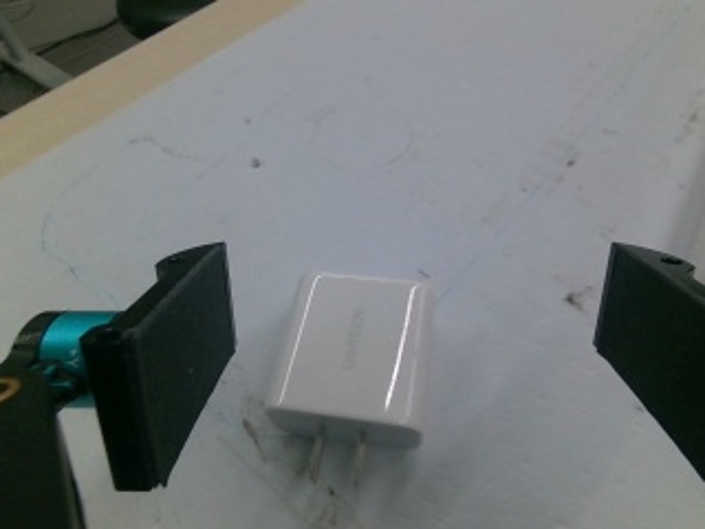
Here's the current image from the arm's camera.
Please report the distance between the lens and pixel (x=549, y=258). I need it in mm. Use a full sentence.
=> Pixel (x=549, y=258) appears at a camera distance of 192 mm.
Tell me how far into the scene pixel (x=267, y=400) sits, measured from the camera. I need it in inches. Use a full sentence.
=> From the viewpoint of this photo, pixel (x=267, y=400) is 5.6 in away.
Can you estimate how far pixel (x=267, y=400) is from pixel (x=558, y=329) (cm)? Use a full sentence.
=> The 3D distance between pixel (x=558, y=329) and pixel (x=267, y=400) comes to 10.8 cm.
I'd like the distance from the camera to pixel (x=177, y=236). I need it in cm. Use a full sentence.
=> In camera coordinates, pixel (x=177, y=236) has a depth of 21.3 cm.
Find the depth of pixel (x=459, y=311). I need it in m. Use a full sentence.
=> From where the picture was taken, pixel (x=459, y=311) is about 0.181 m away.
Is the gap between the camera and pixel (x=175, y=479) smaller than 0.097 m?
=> no
